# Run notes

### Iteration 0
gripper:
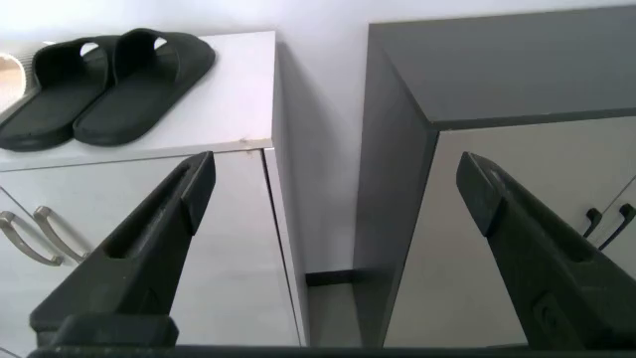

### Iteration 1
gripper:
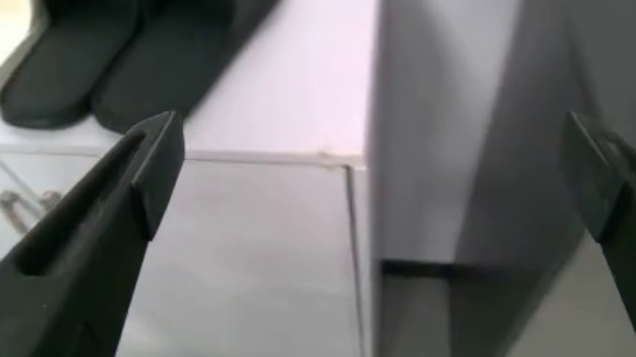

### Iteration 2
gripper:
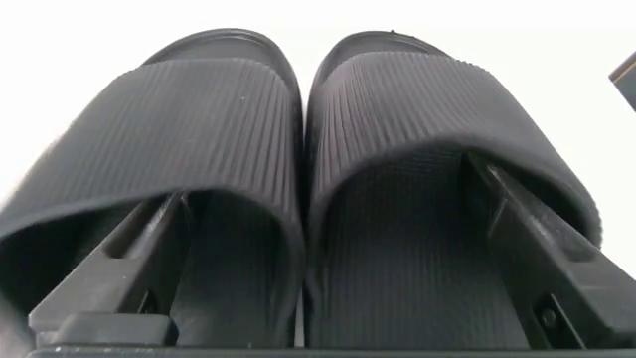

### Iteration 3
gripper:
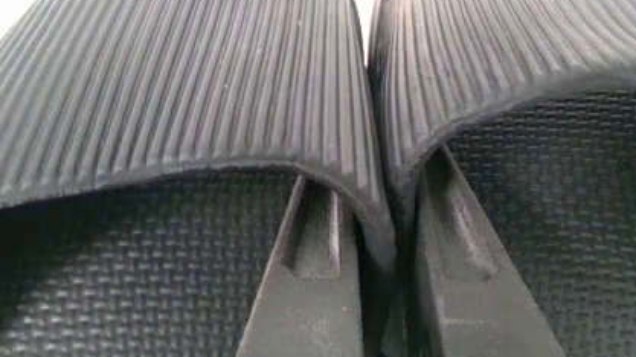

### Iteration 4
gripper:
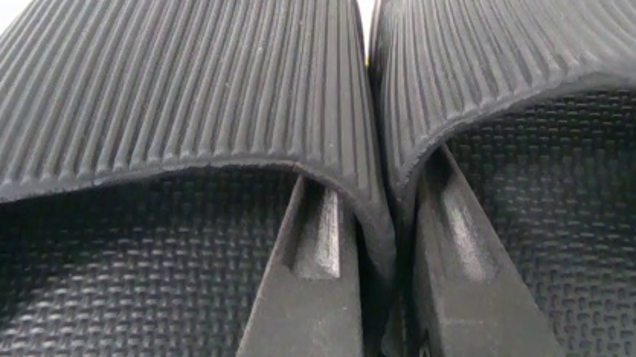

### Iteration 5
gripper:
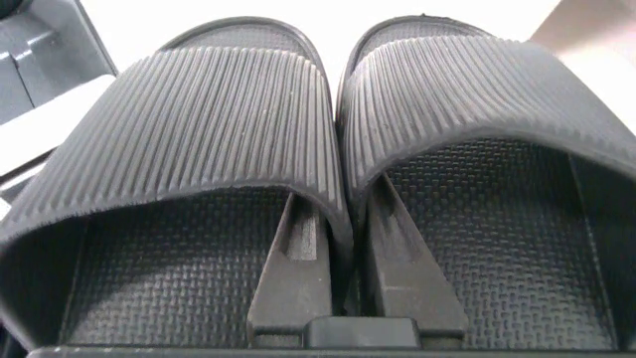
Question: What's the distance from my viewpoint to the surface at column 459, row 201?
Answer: 11.1 cm.

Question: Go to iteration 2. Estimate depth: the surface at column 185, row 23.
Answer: 16.5 cm.

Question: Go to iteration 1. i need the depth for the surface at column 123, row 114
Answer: 34.3 cm.

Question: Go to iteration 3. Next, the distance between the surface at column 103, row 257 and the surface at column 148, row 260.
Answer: 0.9 cm.

